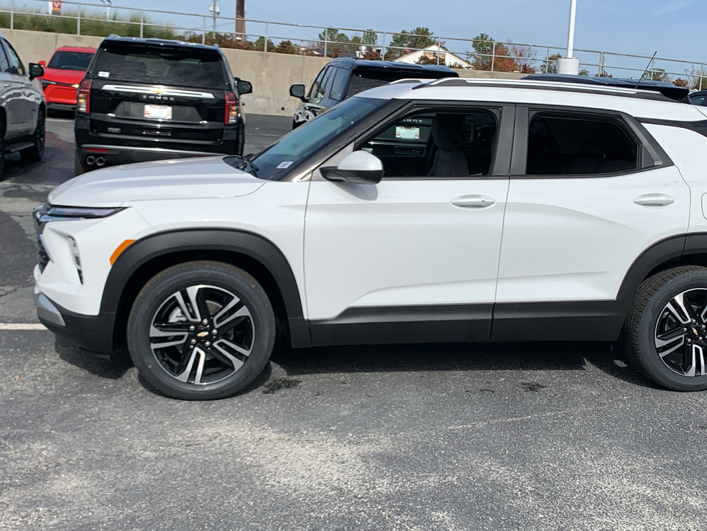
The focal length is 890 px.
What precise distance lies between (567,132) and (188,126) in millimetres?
6061

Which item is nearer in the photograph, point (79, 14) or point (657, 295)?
point (657, 295)

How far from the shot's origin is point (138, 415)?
4.64m

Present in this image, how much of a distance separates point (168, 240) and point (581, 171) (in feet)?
7.86

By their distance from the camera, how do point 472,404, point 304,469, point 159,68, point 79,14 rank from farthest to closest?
point 79,14, point 159,68, point 472,404, point 304,469

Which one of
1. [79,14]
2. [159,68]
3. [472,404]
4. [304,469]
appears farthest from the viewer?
[79,14]

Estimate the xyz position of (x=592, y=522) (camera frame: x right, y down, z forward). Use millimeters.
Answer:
(987, 1065, 3637)

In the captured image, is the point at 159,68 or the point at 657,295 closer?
the point at 657,295

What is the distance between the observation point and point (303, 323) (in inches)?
192

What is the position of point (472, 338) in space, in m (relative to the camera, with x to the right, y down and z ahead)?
(0.68, 0.41, 5.05)

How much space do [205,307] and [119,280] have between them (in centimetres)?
45

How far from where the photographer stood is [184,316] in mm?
4779

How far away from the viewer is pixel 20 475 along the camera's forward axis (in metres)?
3.93

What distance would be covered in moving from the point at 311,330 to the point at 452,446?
3.40 feet

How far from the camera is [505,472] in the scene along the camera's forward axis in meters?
4.07

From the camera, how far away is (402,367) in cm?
550

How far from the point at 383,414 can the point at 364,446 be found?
423 millimetres

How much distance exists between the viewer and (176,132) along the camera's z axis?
10.3 meters

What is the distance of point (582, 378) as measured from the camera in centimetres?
545

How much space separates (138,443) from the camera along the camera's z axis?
430 cm

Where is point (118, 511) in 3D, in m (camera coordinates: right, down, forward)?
(-0.94, 0.98, 3.65)

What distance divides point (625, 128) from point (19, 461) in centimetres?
371

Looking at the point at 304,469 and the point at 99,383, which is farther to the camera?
the point at 99,383
